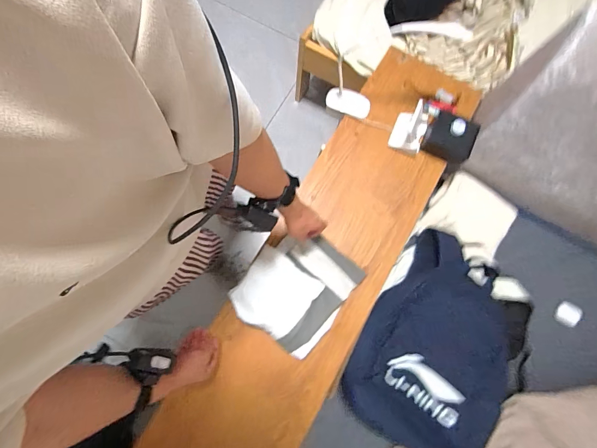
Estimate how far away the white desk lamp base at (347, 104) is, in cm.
92.5
